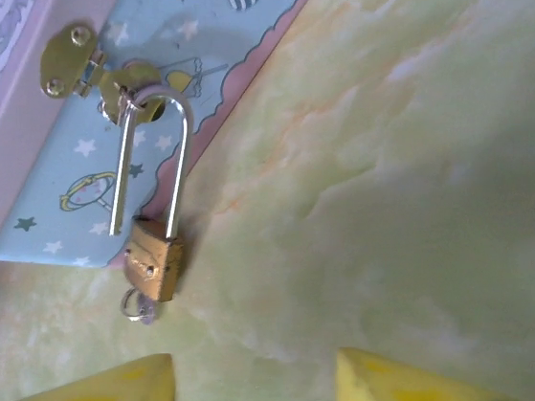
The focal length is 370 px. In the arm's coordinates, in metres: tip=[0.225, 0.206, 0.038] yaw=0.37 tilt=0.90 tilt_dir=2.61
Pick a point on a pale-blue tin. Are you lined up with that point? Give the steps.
Pale-blue tin: pixel (54, 185)
Where the gripper would land if lowered vertically: (313, 356)
Offset right in the image ≈ -0.068 m
Offset up in the image ≈ 0.059 m
Image right, in the arm's axes = (cos(yaw), sin(yaw)) = (cos(0.37), sin(0.37)) = (0.932, 0.362)
Image up, in the arm's axes = (-sin(yaw), cos(yaw)) = (-0.362, 0.932)
Move = offset right × image right + offset up × image up = -0.068 × (0.932, 0.362) + 0.059 × (-0.362, 0.932) = (-0.085, 0.030) m
New position = tip + move = (0.225, 0.206) + (-0.085, 0.030) = (0.140, 0.236) m
Distance to move = √((-0.085)² + 0.030²) = 0.090 m
Lined up (within 0.02 m)? 0.090 ≥ 0.02, so no
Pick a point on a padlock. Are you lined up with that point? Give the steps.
Padlock: pixel (154, 265)
Where the gripper would land if lowered vertically: (313, 356)
Offset right in the image ≈ -0.060 m
Offset up in the image ≈ 0.033 m
Image right, in the arm's axes = (cos(yaw), sin(yaw)) = (cos(0.37), sin(0.37)) = (0.932, 0.362)
Image up, in the arm's axes = (-sin(yaw), cos(yaw)) = (-0.362, 0.932)
Move = offset right × image right + offset up × image up = -0.060 × (0.932, 0.362) + 0.033 × (-0.362, 0.932) = (-0.068, 0.009) m
New position = tip + move = (0.225, 0.206) + (-0.068, 0.009) = (0.157, 0.215) m
Distance to move = √((-0.068)² + 0.009²) = 0.069 m
Lined up (within 0.02 m)? 0.069 ≥ 0.02, so no
